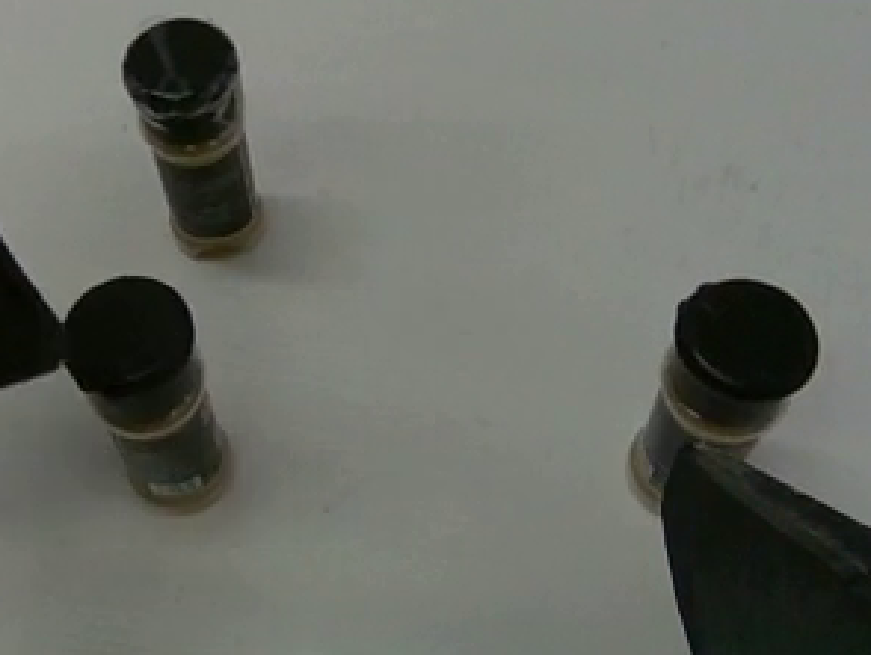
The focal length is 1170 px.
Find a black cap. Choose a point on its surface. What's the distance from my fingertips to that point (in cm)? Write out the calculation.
Where the fingertips would meet: at (307, 470), depth ~ 14.9 cm
Black cap: at (742, 333), depth ~ 33.8 cm
Forward = object depth - fingertip depth = 33.8 - 14.9 = 18.9 cm
Right of the fingertips ~ 12.6 cm
Down from the fingertips ~ -1.3 cm
Total distance = sqrt(forward**2 + right**2 + down**2) = sqrt(18.9**2 + 12.6**2 + (-1.3)**2) = 22.8 cm
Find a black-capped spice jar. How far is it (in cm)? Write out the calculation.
Location: (182, 66)
Edges: (149, 144), (243, 130)
Size in pixels = sqrt((243 - 149)**2 + (144 - 130)**2) = 95 px
Physical size ~ 3.4 cm
Depth = focal length * physical size / size in pixels = 1170 * 3.4 / 95 = 41.9 cm
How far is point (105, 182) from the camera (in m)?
0.510
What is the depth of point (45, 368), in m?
0.307
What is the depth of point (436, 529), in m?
0.421
